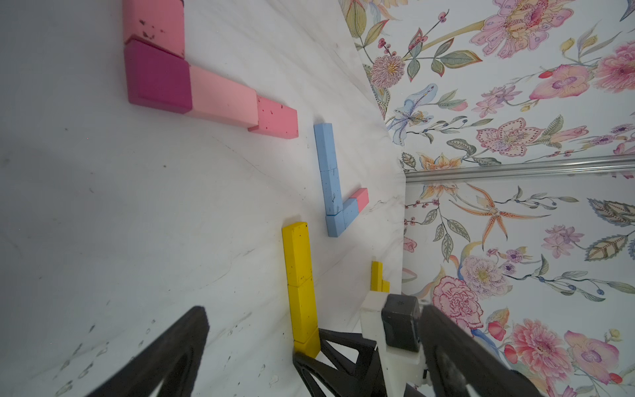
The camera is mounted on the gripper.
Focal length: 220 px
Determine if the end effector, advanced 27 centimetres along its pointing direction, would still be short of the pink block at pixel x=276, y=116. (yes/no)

No

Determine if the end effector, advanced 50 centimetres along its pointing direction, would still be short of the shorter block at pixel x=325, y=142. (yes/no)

No

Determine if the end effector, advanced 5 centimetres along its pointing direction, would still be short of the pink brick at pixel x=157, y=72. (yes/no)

Yes

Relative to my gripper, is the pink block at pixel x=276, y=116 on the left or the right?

Confirmed: left.

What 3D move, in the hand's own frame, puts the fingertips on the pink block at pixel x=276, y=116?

Move the gripper 3.7 centimetres left, 5.2 centimetres up and 16.4 centimetres forward.

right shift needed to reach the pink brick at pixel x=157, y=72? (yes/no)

No

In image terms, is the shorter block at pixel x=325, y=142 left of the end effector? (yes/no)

No

